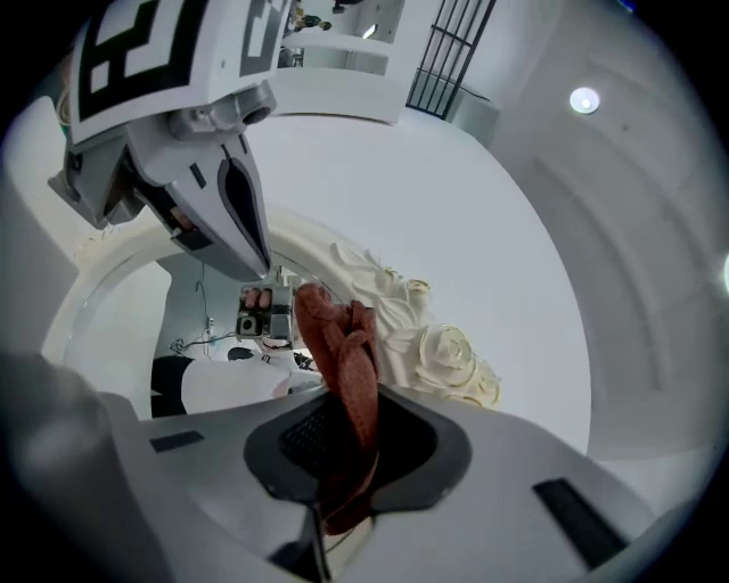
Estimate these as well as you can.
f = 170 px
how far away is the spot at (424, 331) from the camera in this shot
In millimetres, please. 133 millimetres or so.
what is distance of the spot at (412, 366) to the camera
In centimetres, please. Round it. I'd estimate 13 centimetres.
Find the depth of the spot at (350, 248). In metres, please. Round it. Approximately 0.17 metres.
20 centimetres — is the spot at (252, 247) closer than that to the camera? yes
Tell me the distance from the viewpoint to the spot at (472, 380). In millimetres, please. Somewhere near 110 millimetres.
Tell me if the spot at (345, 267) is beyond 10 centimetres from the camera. yes
